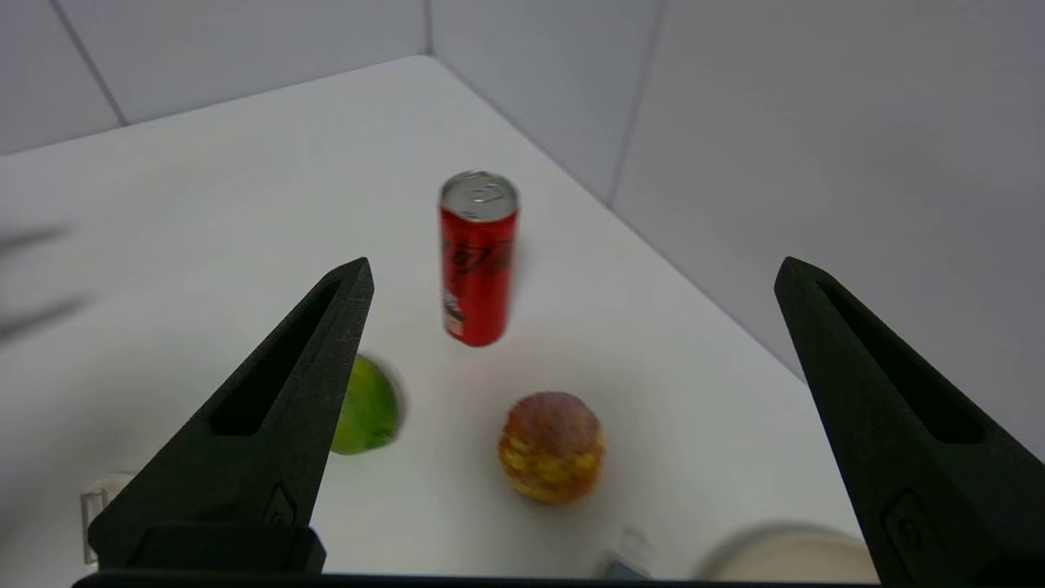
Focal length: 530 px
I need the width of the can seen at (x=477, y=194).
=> 52 mm.
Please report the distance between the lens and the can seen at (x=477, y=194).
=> 373 mm.
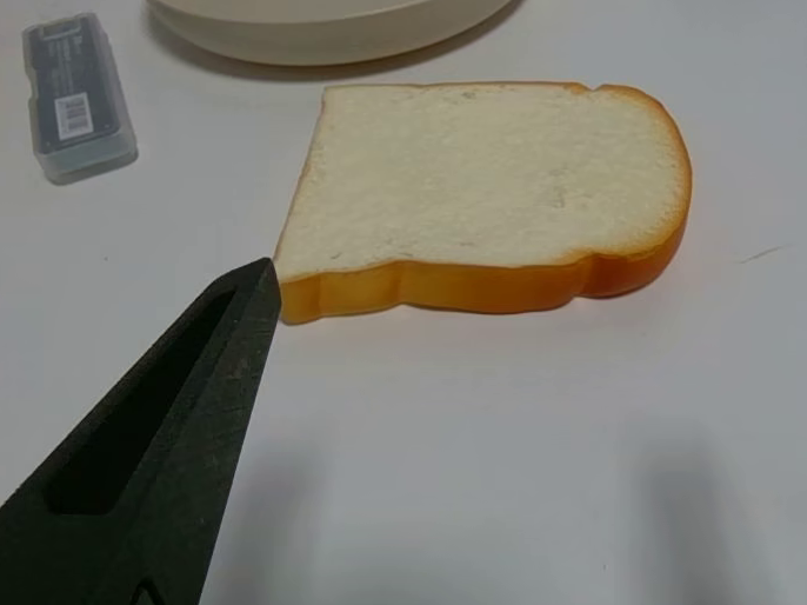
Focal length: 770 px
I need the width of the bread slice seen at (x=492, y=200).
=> 136 mm.
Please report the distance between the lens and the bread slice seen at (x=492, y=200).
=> 256 mm.
